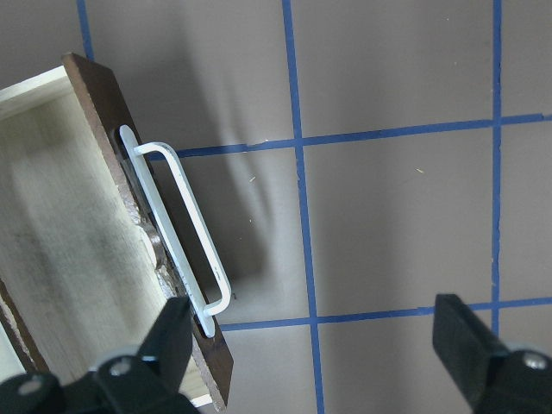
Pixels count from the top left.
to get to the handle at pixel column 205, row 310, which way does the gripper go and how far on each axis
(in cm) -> left 8.5 cm; down 9.7 cm; forward 18.7 cm
